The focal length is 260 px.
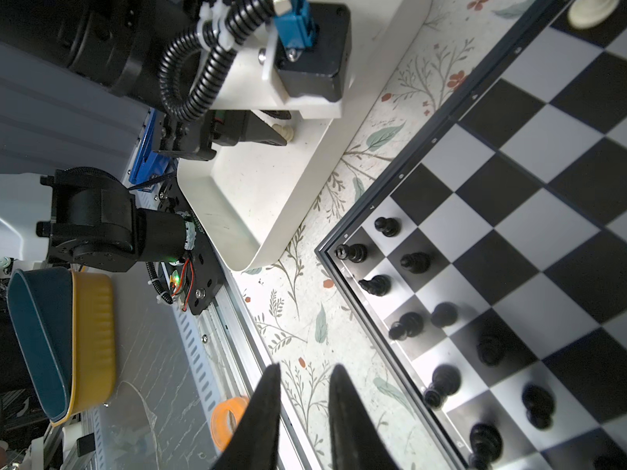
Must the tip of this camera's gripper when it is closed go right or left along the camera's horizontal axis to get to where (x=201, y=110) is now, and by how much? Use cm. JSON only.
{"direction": "left", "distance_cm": 5.3}

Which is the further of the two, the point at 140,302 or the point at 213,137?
the point at 140,302

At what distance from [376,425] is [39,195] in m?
0.33

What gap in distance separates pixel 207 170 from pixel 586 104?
0.34 meters

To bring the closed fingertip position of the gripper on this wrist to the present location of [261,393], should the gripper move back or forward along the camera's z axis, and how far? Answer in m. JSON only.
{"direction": "back", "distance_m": 0.018}

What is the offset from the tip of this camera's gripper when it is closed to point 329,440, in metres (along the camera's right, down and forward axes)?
(0.016, 0.104, 0.117)

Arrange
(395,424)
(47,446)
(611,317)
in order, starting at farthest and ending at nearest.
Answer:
(47,446), (395,424), (611,317)

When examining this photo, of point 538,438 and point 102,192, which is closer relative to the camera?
point 538,438

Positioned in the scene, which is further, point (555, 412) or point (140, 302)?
point (140, 302)

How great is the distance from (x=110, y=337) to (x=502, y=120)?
62.2 centimetres

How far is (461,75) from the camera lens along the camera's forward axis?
17.8 cm

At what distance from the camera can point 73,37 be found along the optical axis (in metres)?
0.12

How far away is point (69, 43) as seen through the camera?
0.12m

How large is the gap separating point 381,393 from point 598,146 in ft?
0.59

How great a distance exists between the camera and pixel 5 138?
1.389ft

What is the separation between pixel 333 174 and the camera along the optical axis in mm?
232

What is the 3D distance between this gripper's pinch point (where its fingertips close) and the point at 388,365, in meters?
0.09

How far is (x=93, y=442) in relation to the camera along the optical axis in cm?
50.4

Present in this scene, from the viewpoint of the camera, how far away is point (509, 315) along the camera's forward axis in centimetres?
13.6

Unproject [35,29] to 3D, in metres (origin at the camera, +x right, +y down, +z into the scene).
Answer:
(-0.119, -0.083, 0.108)

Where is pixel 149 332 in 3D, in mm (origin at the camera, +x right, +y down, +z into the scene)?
(-256, 143, 408)

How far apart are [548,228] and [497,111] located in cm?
6.4

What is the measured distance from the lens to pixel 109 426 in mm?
467

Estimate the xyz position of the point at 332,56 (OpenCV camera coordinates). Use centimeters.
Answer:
(0.9, -7.7, 12.0)

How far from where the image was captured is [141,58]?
131 mm

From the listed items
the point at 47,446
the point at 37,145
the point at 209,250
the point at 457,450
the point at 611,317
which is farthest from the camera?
the point at 47,446

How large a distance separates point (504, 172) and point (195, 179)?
0.32 meters
